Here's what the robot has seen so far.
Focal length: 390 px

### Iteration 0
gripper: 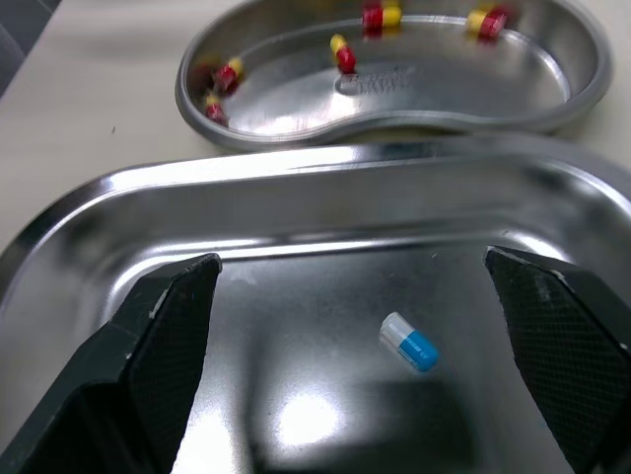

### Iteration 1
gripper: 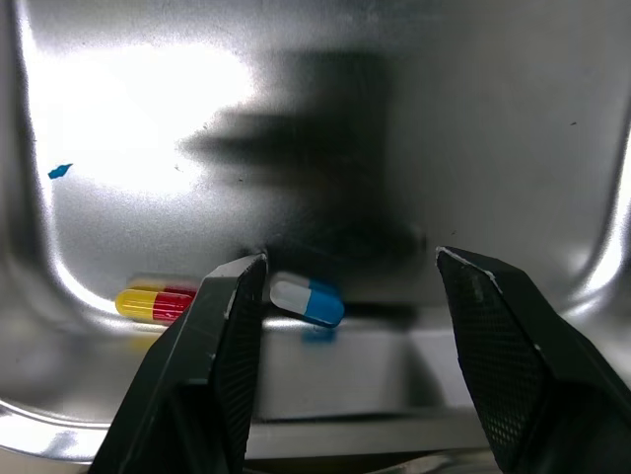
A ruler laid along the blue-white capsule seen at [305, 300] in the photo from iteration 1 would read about 2 centimeters.
